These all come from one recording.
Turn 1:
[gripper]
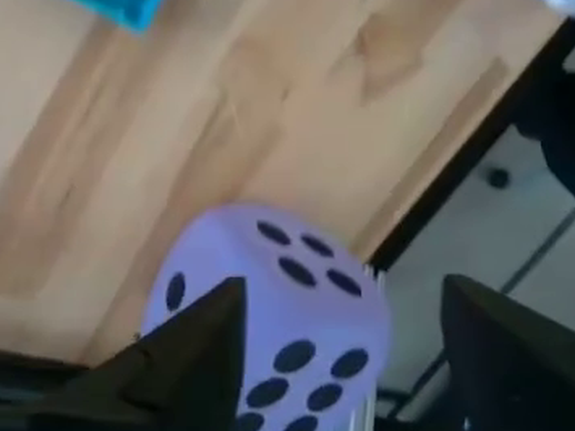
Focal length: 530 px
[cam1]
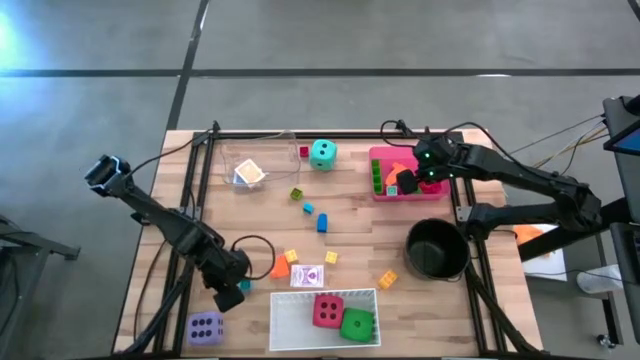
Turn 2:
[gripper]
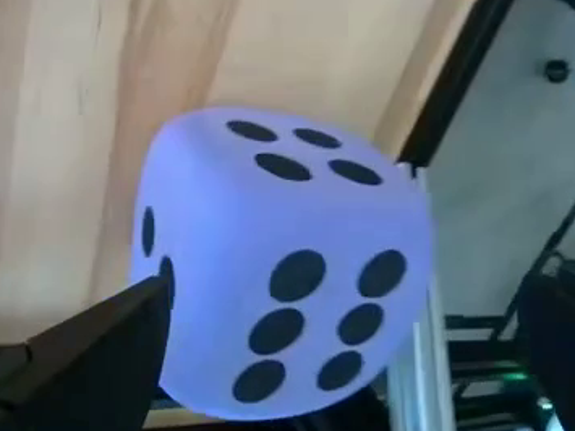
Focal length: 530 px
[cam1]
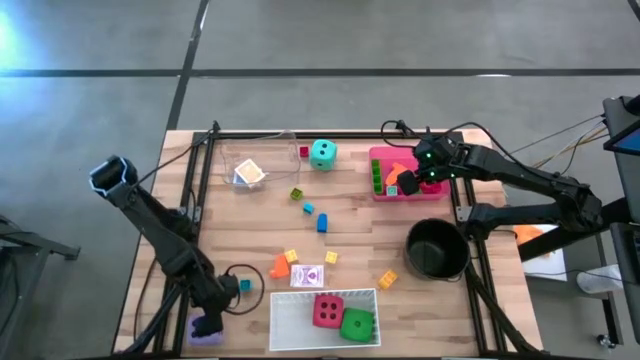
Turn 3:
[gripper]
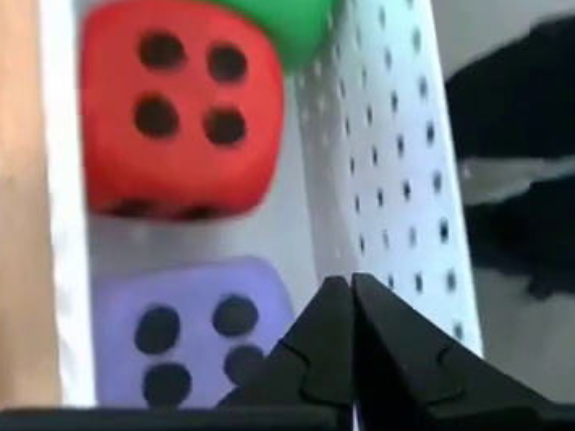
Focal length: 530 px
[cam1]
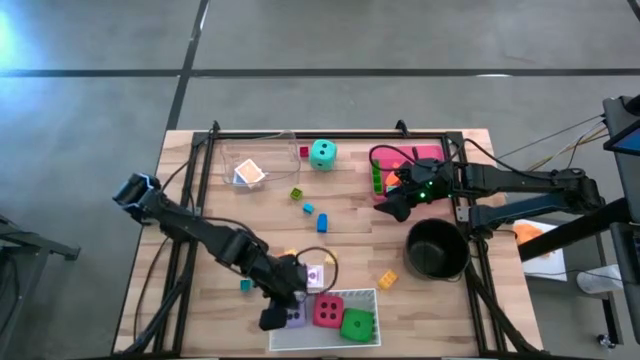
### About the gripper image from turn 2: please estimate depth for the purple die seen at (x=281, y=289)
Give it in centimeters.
14 centimeters.

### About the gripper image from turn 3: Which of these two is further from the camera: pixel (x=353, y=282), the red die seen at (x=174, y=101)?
The red die seen at (x=174, y=101).

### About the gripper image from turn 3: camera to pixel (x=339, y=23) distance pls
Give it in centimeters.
27 centimeters.

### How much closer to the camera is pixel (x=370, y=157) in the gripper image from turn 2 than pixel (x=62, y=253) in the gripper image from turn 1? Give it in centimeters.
5 centimeters.

